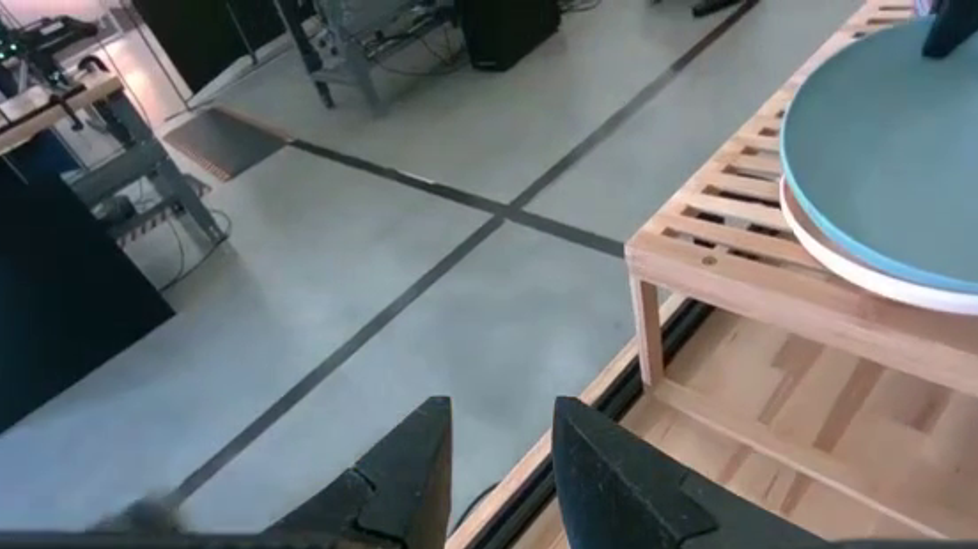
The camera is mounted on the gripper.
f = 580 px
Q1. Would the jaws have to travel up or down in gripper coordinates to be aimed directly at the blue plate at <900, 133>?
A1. up

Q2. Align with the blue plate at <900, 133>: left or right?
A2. right

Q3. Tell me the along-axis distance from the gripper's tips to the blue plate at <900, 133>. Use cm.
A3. 24.7cm

